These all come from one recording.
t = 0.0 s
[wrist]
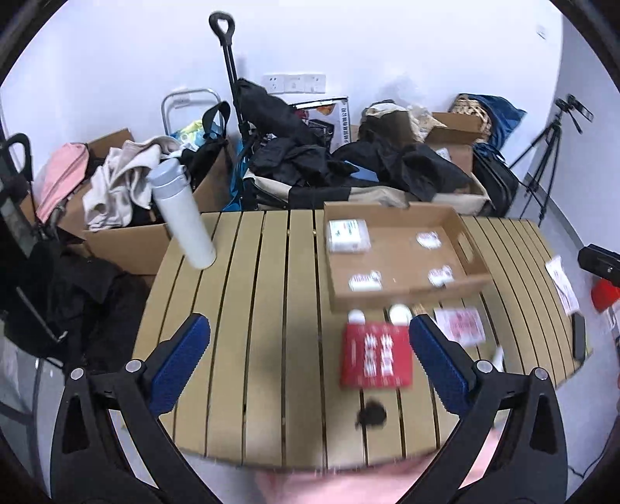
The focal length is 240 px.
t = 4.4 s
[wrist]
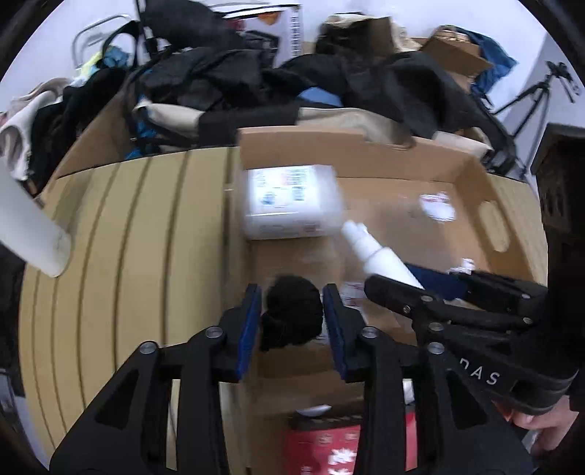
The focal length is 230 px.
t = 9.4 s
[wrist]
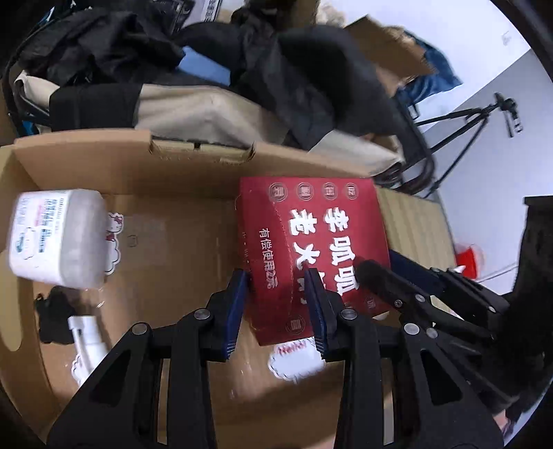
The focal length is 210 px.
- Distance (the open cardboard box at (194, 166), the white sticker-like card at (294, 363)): 179 mm.
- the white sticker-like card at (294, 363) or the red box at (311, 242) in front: The red box.
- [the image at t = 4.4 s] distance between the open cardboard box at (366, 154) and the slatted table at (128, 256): 272 mm.
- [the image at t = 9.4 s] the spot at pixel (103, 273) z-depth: 111 mm.
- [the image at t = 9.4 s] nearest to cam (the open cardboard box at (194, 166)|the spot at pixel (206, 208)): The open cardboard box at (194, 166).
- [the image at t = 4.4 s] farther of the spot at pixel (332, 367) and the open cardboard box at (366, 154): The open cardboard box at (366, 154).
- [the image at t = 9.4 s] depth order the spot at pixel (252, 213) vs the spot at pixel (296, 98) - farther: The spot at pixel (296, 98).
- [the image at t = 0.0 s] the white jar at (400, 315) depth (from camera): 371 mm.
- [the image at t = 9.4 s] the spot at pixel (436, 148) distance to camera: 746 mm.
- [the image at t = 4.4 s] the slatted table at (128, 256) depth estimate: 187 mm.
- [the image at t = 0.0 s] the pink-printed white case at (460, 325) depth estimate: 347 mm.
